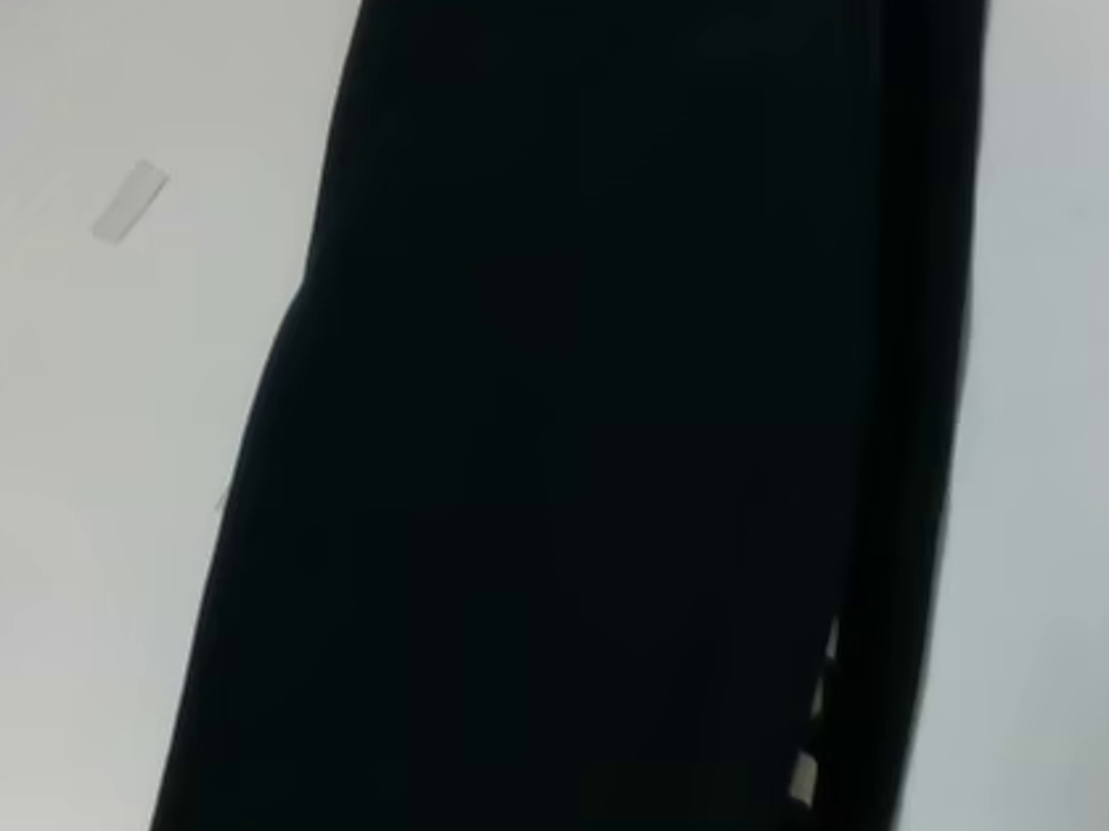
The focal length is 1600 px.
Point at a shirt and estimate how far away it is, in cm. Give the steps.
Location: (594, 525)
Edge pixels: (233, 485), (924, 619)
Size in the image = √((924 - 233)² + (619 - 485)²) = 704 px
Actual size ≈ 21.1 cm
Distance = focal length × actual size / size in the image = 1600 × 21.1 / 704 = 48.0 cm
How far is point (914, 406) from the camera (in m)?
0.487
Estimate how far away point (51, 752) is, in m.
0.463
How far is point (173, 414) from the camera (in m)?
0.505
